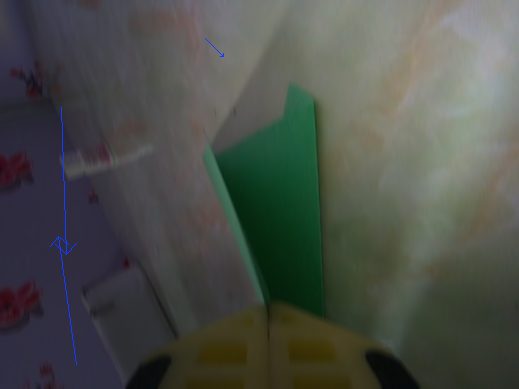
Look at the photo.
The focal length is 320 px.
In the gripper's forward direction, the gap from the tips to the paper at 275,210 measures 32 millimetres.
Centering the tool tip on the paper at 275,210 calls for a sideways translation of 3 millimetres right.
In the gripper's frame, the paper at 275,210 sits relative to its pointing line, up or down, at 19 millimetres up.
